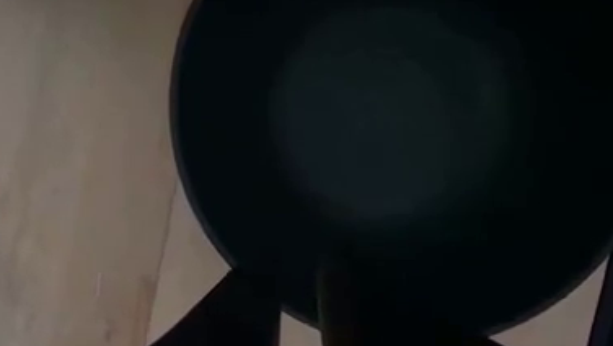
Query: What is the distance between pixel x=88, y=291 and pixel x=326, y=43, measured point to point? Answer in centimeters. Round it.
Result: 16 cm
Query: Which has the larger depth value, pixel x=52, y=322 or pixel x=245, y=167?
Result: Pixel x=52, y=322
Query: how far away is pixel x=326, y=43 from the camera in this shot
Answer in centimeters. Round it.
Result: 22 cm
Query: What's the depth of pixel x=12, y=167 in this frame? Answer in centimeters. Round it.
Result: 23 cm
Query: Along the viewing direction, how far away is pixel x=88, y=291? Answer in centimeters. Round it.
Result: 24 cm
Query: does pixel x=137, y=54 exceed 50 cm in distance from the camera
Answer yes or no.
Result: No
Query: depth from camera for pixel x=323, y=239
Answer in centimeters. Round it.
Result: 22 cm
